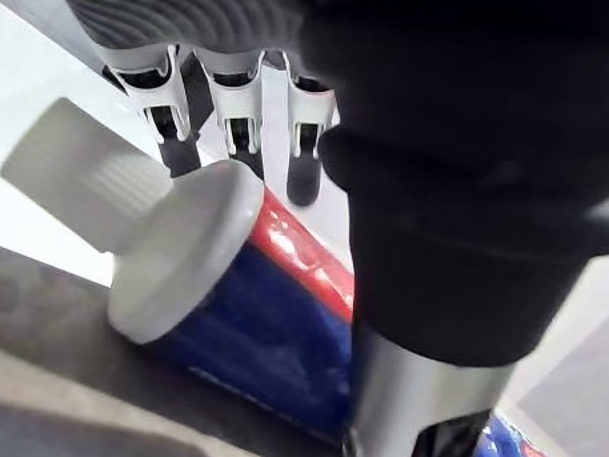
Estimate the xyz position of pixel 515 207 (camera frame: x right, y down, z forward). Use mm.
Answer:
(27, -3, 51)

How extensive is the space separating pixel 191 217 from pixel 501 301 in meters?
0.054

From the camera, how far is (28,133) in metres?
0.081

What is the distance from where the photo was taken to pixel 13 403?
0.208ft

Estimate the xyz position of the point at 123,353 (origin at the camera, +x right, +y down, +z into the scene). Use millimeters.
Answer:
(-30, 21, 69)

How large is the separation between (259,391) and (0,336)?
0.041 metres

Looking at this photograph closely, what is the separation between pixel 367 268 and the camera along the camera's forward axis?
0.220ft

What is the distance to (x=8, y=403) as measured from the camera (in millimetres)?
63

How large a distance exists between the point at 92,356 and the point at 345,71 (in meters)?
0.056

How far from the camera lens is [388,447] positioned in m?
0.082

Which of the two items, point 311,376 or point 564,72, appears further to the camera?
point 311,376

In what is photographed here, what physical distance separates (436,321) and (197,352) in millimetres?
41

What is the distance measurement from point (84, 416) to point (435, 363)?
0.059m

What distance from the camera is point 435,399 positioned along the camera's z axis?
72mm

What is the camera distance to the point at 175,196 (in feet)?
0.258

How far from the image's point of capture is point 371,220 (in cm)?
6.1

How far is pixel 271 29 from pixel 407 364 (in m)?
0.066

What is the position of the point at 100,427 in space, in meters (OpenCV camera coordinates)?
(-0.035, 0.034, 0.071)

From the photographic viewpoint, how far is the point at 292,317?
0.242ft

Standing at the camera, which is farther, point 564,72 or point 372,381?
point 372,381
